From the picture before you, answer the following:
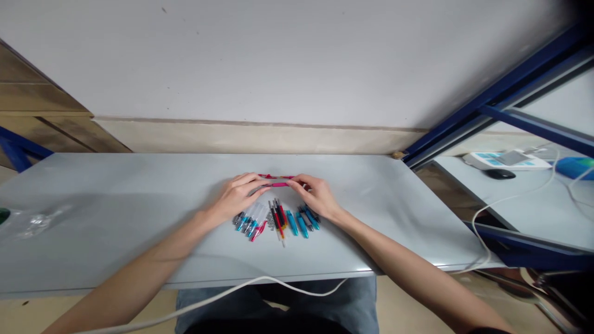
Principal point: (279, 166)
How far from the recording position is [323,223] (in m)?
0.319

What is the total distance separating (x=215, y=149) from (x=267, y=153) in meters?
0.158

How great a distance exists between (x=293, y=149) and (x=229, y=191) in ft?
0.912

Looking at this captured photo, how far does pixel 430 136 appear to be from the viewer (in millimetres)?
429

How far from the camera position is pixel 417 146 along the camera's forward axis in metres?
0.462

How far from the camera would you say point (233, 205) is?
0.897 ft

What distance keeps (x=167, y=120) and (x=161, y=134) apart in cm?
5.7

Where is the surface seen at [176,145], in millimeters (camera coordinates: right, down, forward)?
(-307, -81, 437)

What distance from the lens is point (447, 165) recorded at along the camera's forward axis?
55.7cm

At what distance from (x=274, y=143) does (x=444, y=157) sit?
66.0 cm

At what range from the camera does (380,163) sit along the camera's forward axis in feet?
1.541

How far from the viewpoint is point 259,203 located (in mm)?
349

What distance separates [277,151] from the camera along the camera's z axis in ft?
1.553

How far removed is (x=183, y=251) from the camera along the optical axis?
0.243 metres

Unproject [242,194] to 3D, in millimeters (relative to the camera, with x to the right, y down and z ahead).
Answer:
(-70, 68, 273)

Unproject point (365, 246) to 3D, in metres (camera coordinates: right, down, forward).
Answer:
(0.154, 0.189, 0.264)

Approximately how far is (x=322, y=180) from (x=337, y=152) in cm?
24.5

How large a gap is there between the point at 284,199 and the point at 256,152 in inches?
8.51
